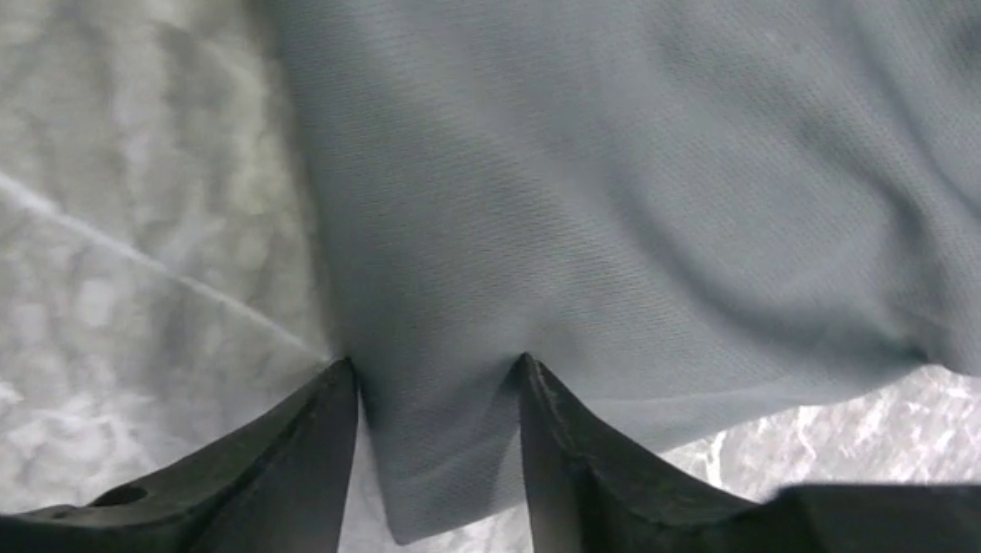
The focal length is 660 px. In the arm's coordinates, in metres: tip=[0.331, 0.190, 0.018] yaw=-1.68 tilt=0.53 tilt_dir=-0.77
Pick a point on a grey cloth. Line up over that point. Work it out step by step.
Grey cloth: pixel (640, 139)
Where the gripper would land: (435, 373)
Offset right in the image ~ 0.046 m
Offset up in the image ~ 0.049 m
Image right, in the arm's axes = (cos(yaw), sin(yaw)) = (cos(-1.68), sin(-1.68)) = (-0.109, -0.994)
Image up, in the arm's axes = (-sin(yaw), cos(yaw)) = (0.994, -0.109)
Move = offset right * image right + offset up * image up = 0.046 * (-0.109, -0.994) + 0.049 * (0.994, -0.109) = (0.044, -0.051) m
Goal = tip + move = (0.331, 0.190) + (0.044, -0.051) = (0.375, 0.139) m
Distance to move = sqrt(0.044**2 + (-0.051)**2) = 0.067 m
Lined up before moving (within 0.02 m)? 0.067 >= 0.02, so no
